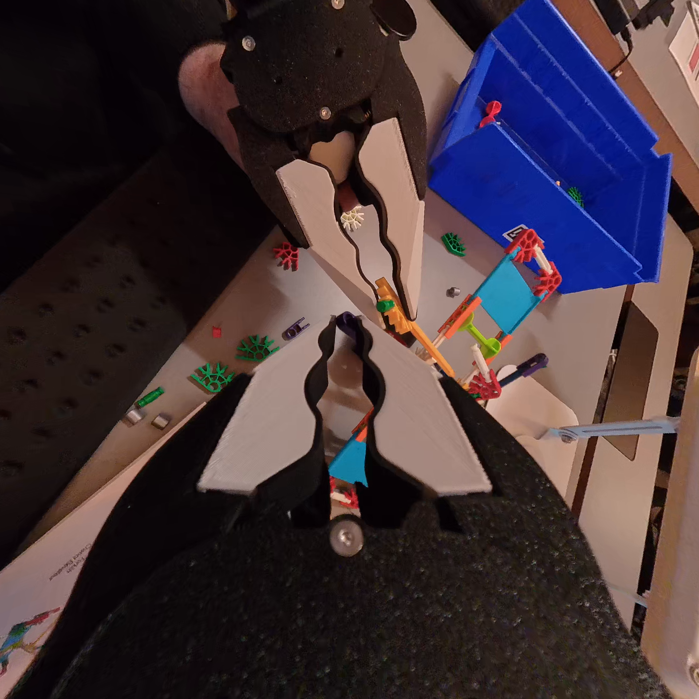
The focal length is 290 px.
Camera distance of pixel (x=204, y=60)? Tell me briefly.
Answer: About 18.5 centimeters.
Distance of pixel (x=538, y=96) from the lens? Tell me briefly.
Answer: 38.9 centimeters from the camera.
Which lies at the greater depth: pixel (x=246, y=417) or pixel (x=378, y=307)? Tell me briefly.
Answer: It would be pixel (x=378, y=307).
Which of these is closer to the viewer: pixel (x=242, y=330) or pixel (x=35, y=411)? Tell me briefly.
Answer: It's pixel (x=35, y=411).
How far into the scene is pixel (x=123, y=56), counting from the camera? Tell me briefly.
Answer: I'd estimate 20.5 centimeters.
